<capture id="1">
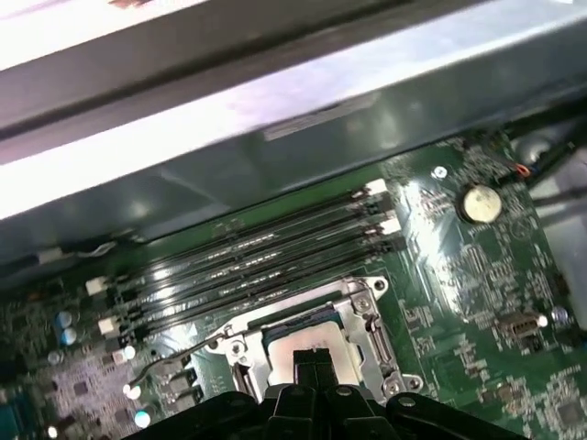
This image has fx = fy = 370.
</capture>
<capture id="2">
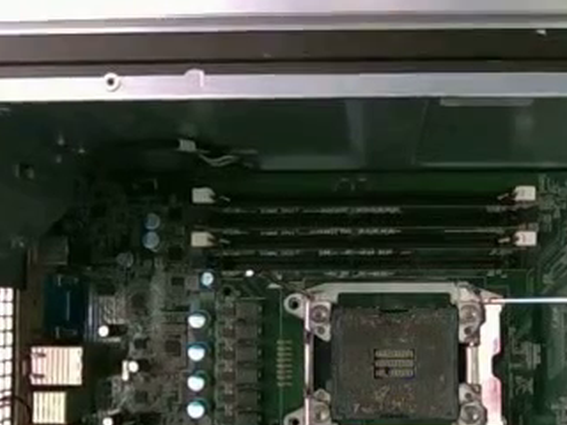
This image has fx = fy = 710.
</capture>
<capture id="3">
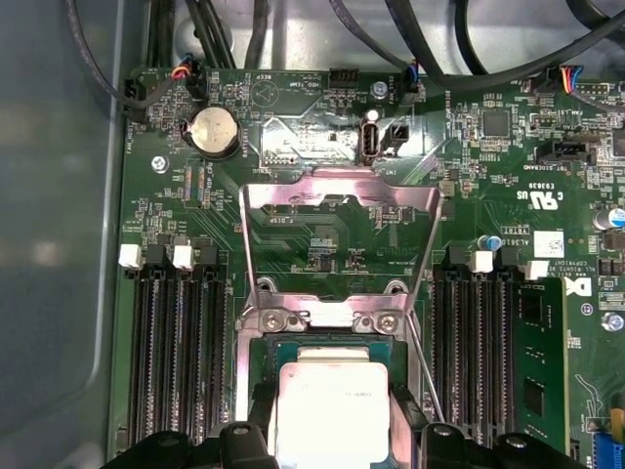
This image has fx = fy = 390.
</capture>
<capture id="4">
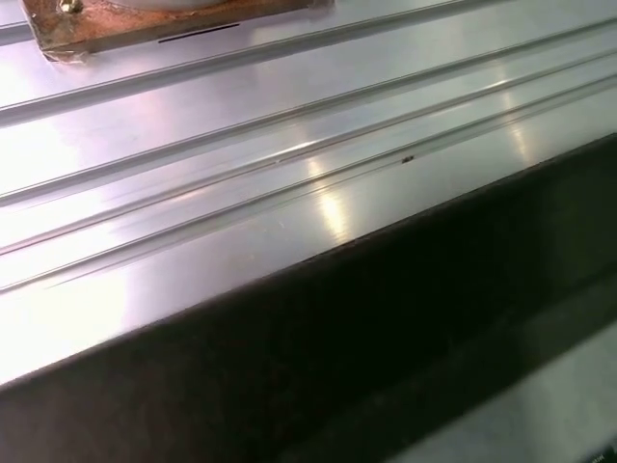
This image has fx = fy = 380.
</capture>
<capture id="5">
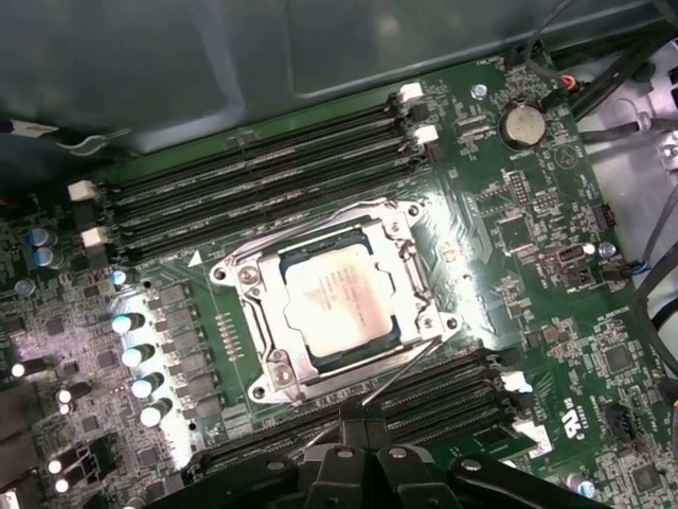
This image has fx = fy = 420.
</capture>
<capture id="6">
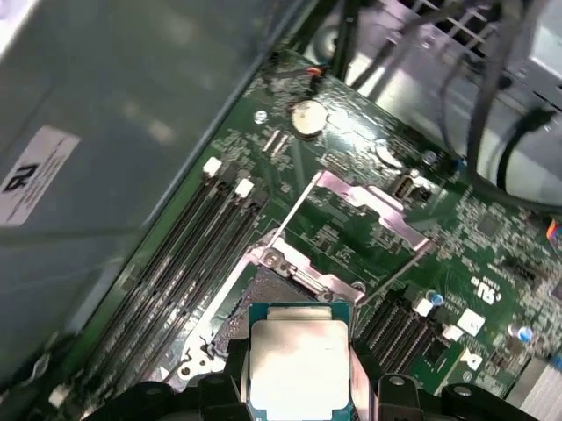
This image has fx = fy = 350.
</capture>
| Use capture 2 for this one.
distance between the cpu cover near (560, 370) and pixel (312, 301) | 120 mm |
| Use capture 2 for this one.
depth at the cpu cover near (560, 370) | 313 mm |
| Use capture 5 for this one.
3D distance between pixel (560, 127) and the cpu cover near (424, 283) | 108 mm |
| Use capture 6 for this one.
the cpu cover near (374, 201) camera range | 198 mm |
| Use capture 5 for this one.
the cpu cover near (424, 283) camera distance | 193 mm |
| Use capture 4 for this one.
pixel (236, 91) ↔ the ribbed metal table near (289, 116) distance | 31 mm |
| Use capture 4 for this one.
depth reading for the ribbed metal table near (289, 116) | 209 mm |
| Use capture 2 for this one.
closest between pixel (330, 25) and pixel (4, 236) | pixel (4, 236) |
